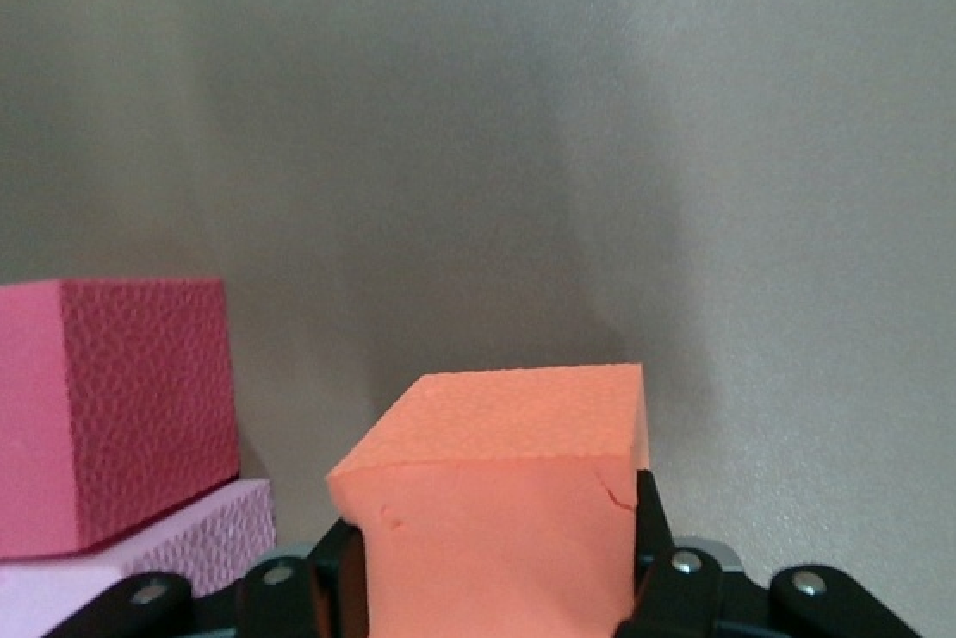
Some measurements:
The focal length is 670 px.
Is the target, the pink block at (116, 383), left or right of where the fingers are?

Left

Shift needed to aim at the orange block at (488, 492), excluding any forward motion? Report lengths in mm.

2mm left / 22mm up

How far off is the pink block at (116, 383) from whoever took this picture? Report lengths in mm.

157mm

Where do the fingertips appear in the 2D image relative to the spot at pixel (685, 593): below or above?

Above

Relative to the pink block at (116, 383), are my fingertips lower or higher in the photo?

Lower

